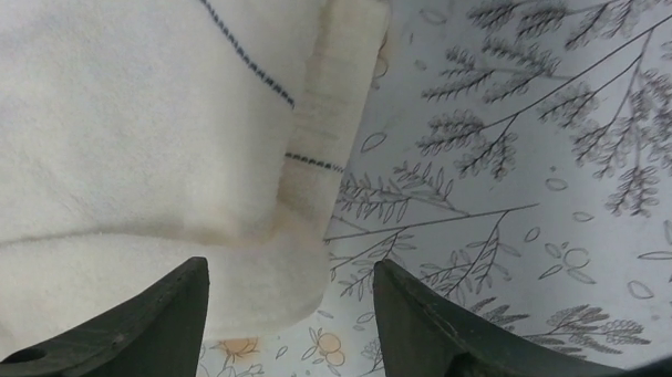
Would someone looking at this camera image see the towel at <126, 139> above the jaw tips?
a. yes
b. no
a
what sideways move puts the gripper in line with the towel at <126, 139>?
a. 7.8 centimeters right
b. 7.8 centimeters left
b
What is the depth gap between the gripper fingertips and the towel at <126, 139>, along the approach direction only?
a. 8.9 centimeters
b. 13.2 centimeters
a
